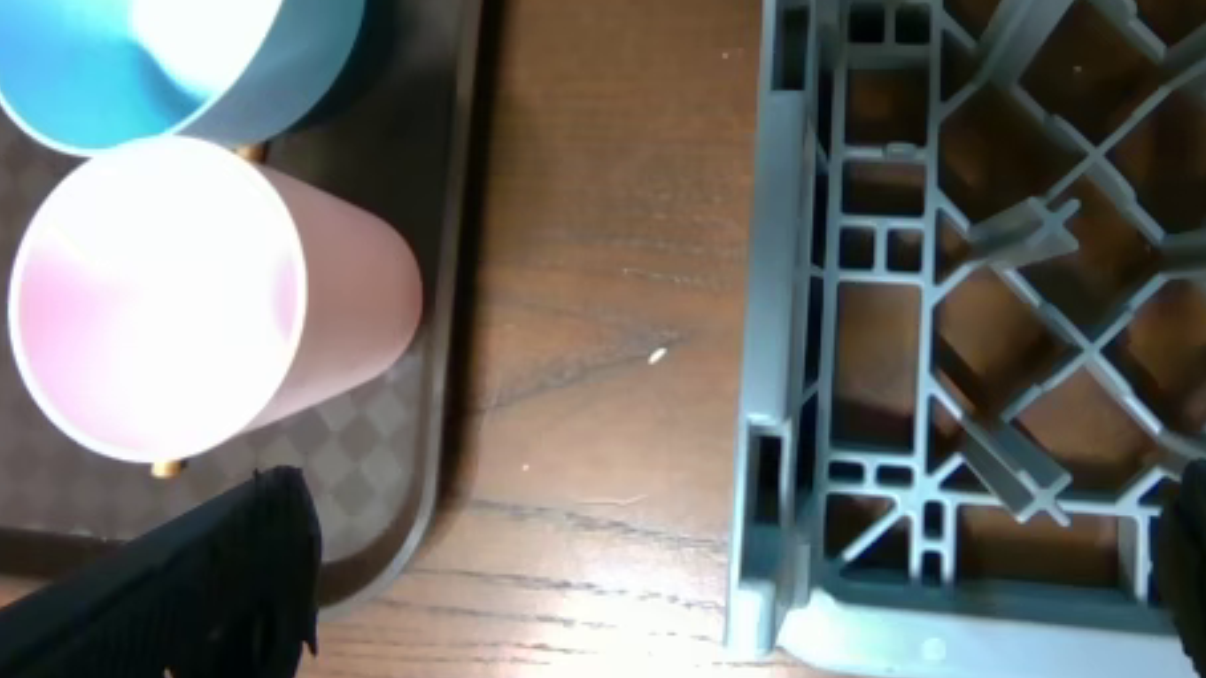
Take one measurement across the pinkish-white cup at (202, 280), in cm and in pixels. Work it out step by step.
Actual span ≈ 7.1 cm
Opposite edges: (144, 142), (263, 424)
Span in pixels = √((263 − 144)² + (424 − 142)²) = 306 px
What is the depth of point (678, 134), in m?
0.276
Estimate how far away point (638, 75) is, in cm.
28.0
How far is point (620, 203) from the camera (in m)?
0.277
